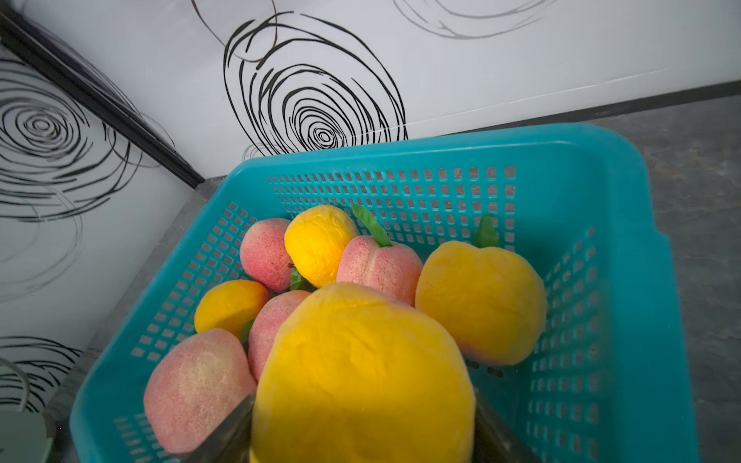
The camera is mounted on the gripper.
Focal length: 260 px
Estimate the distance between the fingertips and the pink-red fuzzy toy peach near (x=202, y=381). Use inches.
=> 5.7 in
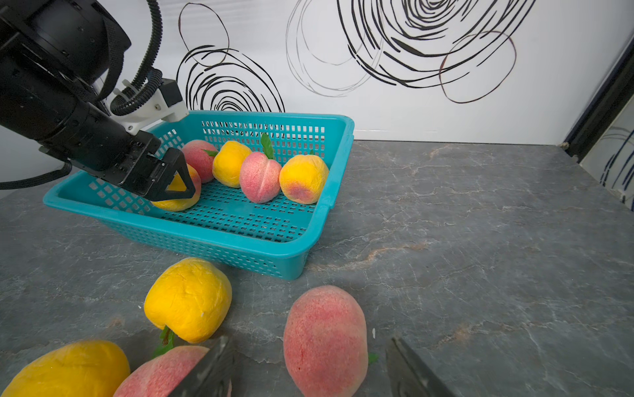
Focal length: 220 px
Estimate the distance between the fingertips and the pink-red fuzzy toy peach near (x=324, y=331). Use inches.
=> 3.5 in
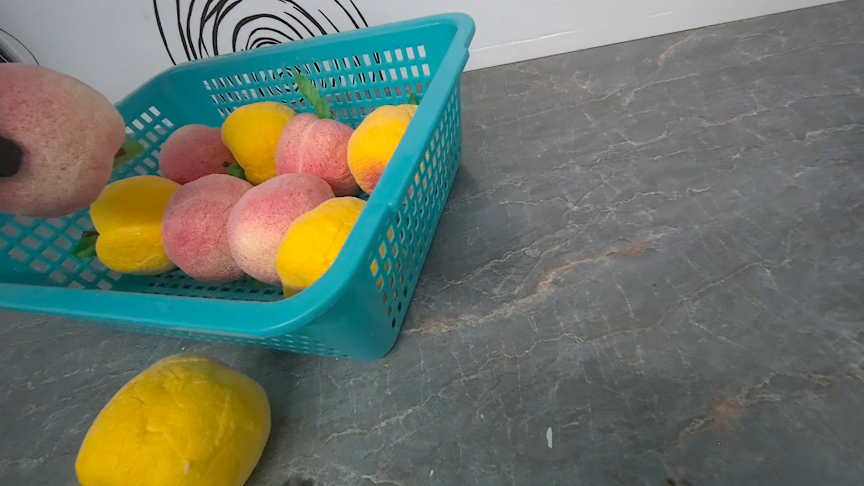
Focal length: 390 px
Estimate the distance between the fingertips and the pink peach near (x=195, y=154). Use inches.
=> 15.4 in
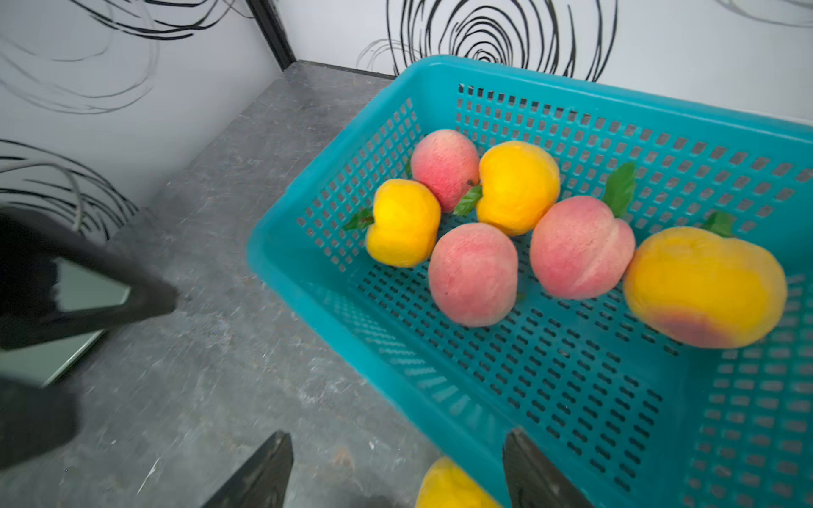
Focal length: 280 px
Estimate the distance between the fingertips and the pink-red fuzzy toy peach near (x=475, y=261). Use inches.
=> 5.4 in
